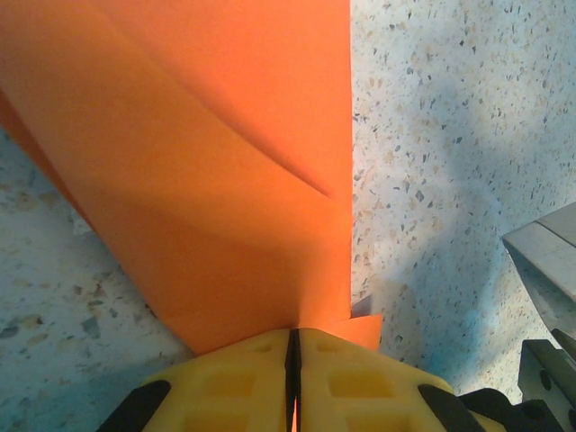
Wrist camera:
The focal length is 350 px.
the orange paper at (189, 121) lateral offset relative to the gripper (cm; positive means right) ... -1.9
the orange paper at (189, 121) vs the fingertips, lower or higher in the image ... higher
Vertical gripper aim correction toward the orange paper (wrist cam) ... up
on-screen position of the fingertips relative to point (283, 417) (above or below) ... above
